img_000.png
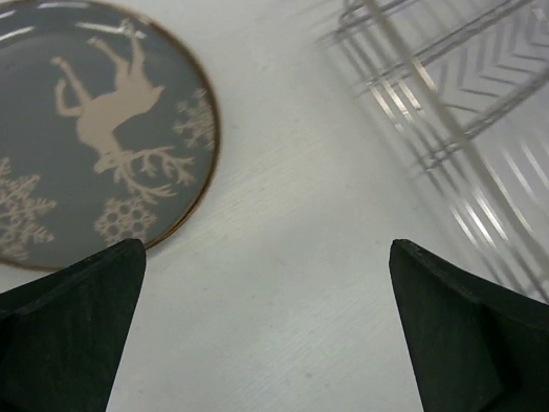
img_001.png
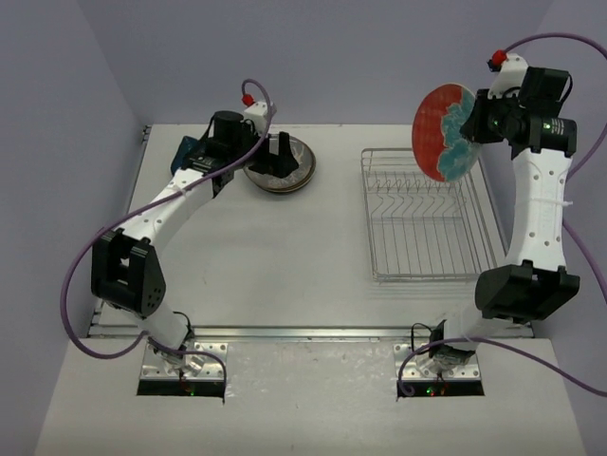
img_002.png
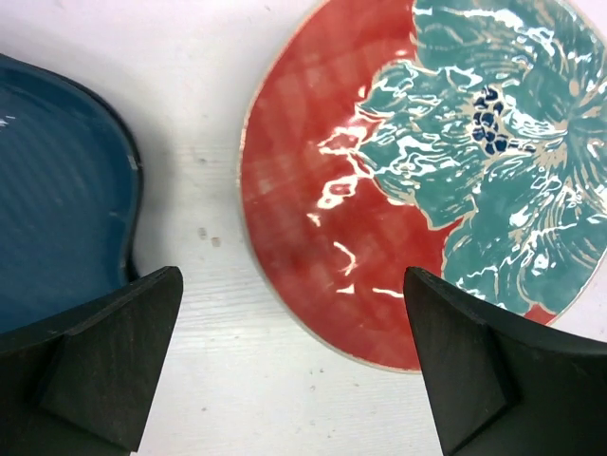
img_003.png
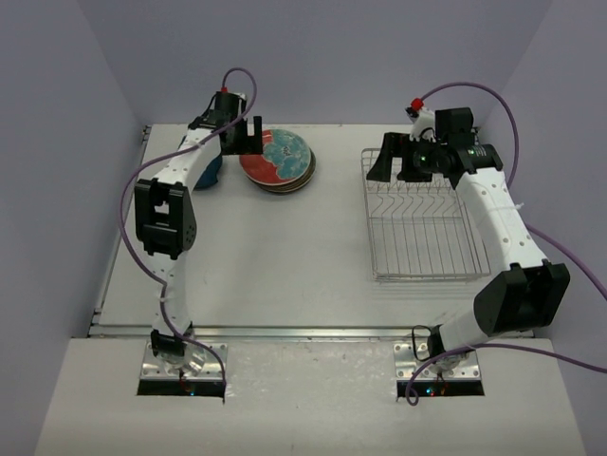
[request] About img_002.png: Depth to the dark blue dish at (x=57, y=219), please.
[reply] Measured from the camera, the dark blue dish at (x=57, y=219) is 22.2 centimeters away.
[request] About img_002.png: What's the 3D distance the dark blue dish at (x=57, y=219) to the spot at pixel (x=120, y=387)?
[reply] The real-world distance between the dark blue dish at (x=57, y=219) and the spot at pixel (x=120, y=387) is approximately 16.5 centimeters.
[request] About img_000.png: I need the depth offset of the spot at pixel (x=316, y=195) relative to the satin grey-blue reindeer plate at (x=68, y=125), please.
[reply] With the satin grey-blue reindeer plate at (x=68, y=125) set to zero depth, the spot at pixel (x=316, y=195) sits at 9.1 centimeters.
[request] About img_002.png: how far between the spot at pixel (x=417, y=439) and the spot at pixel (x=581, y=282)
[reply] The Euclidean distance from the spot at pixel (x=417, y=439) to the spot at pixel (x=581, y=282) measures 18.1 centimeters.
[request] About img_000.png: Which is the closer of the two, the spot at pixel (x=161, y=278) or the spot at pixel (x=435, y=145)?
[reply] Weighing the spot at pixel (x=161, y=278) against the spot at pixel (x=435, y=145) for camera distance, the nearer is the spot at pixel (x=161, y=278).
